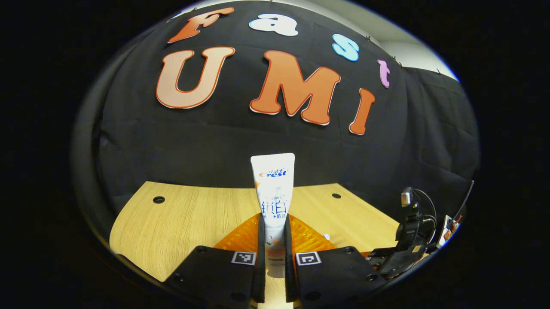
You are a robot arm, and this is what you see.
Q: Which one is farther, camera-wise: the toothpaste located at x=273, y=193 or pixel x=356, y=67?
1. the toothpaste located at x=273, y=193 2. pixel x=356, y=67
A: 2.
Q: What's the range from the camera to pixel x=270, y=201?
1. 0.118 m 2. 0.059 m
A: 1.
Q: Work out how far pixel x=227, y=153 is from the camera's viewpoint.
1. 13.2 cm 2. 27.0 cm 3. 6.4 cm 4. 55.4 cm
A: 4.
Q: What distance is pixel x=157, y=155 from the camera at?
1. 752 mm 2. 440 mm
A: 2.
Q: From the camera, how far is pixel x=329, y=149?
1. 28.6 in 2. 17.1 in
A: 1.
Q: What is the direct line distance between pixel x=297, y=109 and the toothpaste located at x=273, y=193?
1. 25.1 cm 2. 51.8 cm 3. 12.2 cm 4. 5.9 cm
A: 2.
